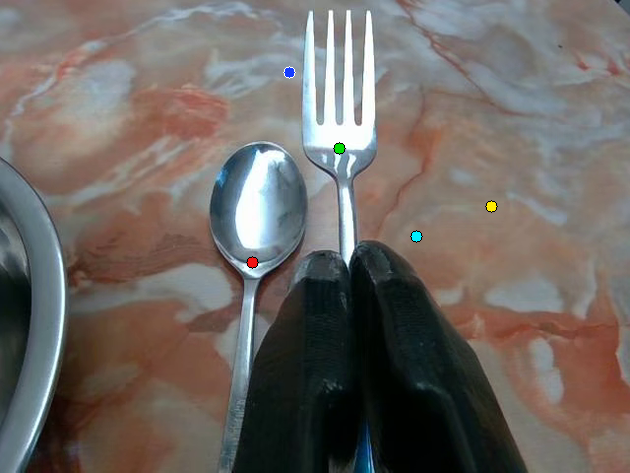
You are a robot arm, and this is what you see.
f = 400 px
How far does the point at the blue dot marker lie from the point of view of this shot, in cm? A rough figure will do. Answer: about 24 centimeters
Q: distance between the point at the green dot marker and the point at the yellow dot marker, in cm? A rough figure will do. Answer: about 10 centimeters
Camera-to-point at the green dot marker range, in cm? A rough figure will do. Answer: about 13 centimeters
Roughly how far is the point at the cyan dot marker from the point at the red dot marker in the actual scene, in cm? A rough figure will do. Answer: about 8 centimeters
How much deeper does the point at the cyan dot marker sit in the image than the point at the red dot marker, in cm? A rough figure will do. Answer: about 3 centimeters
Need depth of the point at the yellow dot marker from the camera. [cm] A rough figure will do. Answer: about 20 centimeters
